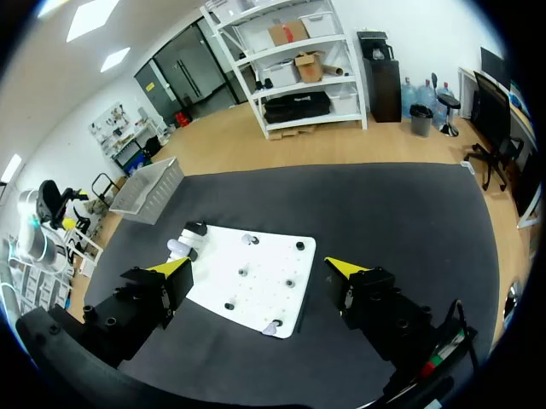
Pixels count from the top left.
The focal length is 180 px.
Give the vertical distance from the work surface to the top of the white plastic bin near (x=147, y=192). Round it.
Its top is 8 cm up.
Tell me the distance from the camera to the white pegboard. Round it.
Looks like 26 cm.
